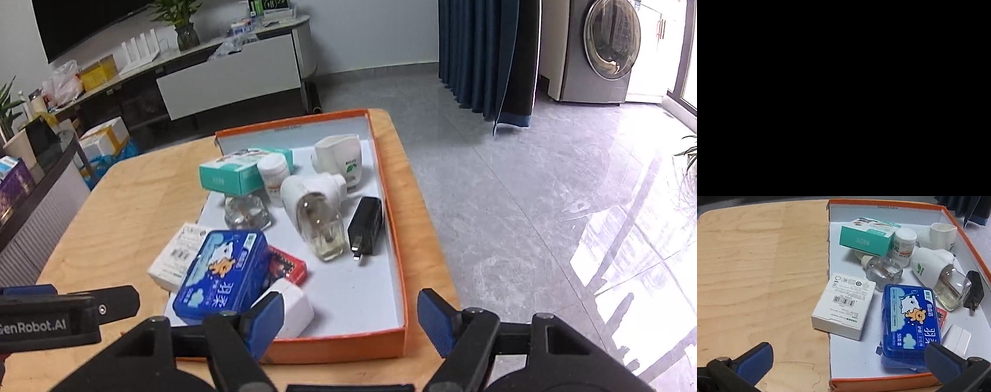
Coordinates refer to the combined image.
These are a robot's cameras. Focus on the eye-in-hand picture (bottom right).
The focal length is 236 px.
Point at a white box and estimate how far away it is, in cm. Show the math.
Location: (843, 309)
Edges: (819, 298), (867, 312)
Apparent size = sqrt((867 - 819)^2 + (312 - 298)^2) = 50 px
True size ≈ 5.8 cm
Distance = focal length * true size / apparent size = 236 * 5.8 / 50 = 27.4 cm
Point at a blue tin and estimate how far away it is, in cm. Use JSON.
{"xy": [912, 320], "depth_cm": 23.1}
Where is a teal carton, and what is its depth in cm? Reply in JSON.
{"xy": [866, 238], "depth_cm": 32.0}
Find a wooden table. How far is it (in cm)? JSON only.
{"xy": [724, 271], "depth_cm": 34.3}
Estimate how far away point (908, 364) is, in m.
0.22
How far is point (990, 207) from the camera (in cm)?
110.5
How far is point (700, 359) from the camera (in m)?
0.24
